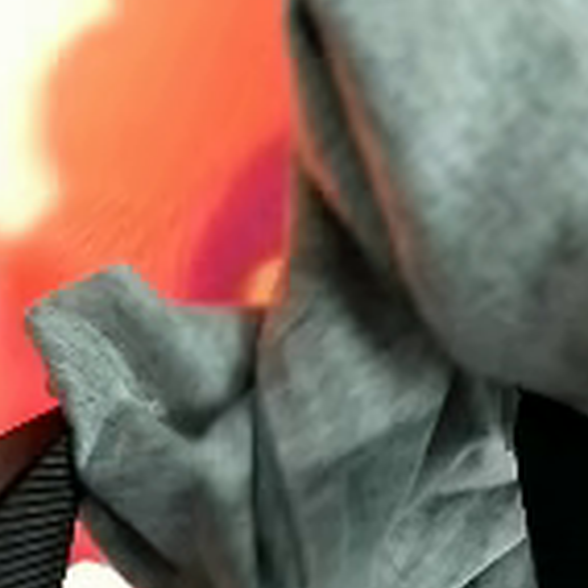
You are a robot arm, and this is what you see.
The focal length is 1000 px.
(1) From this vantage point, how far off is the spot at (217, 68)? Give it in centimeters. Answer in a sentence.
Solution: In camera coordinates, the spot at (217, 68) has a depth of 16.6 cm.
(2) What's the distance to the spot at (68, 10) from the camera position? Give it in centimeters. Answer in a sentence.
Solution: Looking through the camera, the spot at (68, 10) is about 14.8 cm away.
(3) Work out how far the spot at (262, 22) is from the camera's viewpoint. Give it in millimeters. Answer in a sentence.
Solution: In this image, the depth of the spot at (262, 22) is roughly 168 mm.
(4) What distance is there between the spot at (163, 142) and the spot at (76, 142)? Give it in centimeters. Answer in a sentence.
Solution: A straight line from the spot at (163, 142) to the spot at (76, 142) would be 1.6 cm long.
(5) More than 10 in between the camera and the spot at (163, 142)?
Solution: no
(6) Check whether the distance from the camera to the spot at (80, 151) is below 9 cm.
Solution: no
